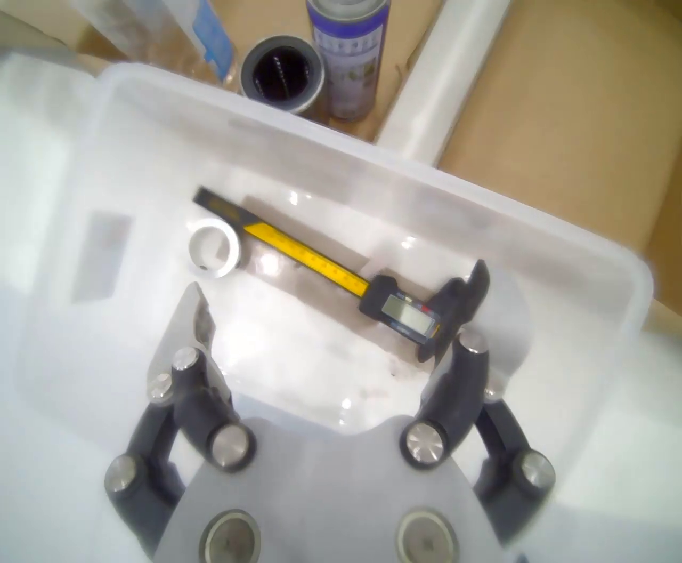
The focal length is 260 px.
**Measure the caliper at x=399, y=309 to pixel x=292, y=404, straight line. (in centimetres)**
12.4 centimetres.

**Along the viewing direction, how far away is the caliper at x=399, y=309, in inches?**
7.7 inches.

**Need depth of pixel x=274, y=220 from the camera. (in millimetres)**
216 millimetres.

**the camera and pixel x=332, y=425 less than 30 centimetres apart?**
Yes.

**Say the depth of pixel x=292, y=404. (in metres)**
0.220 metres.

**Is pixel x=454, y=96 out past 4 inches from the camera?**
Yes.

